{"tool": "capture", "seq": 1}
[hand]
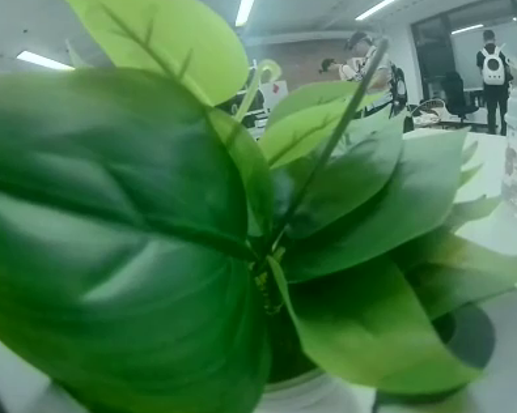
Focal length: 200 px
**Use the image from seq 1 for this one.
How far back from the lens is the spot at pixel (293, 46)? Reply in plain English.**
3.36m.

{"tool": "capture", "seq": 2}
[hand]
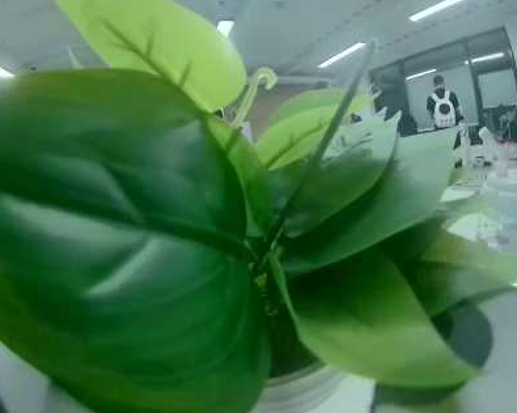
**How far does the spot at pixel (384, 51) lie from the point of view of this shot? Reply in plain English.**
Approximately 3.26m.

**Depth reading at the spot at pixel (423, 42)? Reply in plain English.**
Estimated at 2.47m.

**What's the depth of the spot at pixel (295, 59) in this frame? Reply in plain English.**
Roughly 3.63m.

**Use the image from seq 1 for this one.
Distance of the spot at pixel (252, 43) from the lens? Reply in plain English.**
That's 3.17m.

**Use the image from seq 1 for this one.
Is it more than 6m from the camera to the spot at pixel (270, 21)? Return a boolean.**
false

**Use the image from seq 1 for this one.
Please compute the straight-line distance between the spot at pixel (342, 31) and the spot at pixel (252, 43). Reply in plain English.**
Roughly 2.27m.

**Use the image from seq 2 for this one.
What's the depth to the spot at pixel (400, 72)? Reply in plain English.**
It's 3.32m away.

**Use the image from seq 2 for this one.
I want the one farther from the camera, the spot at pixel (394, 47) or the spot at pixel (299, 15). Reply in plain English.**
Probably the spot at pixel (394, 47).

